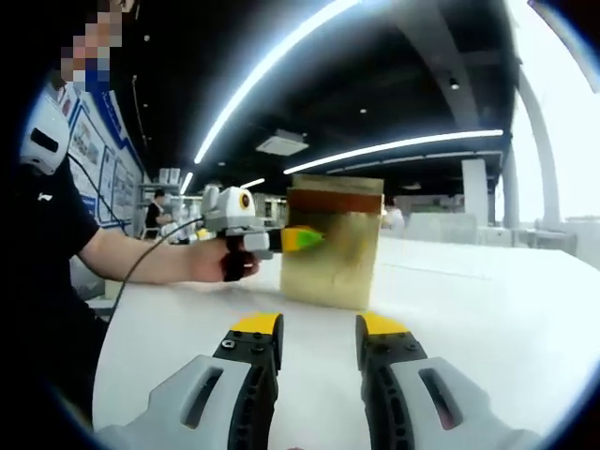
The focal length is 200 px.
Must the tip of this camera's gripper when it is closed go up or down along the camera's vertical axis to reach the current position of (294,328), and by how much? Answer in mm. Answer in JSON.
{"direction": "down", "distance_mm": 61}

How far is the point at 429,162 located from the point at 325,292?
18.033 feet

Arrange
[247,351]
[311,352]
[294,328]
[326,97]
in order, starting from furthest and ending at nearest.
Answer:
1. [326,97]
2. [294,328]
3. [311,352]
4. [247,351]

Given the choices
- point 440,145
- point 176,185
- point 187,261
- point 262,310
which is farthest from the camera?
point 176,185

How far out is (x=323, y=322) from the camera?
222 mm

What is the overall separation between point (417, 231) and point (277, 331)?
130.5 cm

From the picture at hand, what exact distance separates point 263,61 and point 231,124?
2.108 metres

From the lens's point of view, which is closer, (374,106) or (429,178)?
(374,106)

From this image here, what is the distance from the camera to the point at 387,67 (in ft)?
6.163

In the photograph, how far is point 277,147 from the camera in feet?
13.747

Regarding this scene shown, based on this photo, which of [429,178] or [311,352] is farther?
[429,178]

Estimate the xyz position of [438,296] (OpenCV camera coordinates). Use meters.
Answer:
(0.205, 0.118, 0.270)

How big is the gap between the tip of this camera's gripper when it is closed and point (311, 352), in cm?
7.2

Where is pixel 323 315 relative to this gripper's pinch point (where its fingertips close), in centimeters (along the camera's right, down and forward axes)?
(0.0, 6.1, 11.3)

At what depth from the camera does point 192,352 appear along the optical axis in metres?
0.131

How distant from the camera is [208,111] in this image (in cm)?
275.1

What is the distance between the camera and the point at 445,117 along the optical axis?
8.792ft

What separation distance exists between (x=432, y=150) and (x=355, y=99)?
8.510 ft

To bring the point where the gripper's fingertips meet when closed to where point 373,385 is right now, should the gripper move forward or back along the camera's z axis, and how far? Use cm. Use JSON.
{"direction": "back", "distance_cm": 7.1}

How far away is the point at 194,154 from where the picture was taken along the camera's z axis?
4328 mm

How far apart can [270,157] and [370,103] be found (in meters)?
2.996

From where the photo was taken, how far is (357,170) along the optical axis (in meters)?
5.379

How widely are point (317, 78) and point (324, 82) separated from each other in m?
0.147

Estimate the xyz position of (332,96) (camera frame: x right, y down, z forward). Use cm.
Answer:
(27.4, -204.2, 264.9)

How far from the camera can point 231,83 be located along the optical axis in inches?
86.34

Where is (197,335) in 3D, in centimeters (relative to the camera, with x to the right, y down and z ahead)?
(-12.4, 11.5, 16.0)
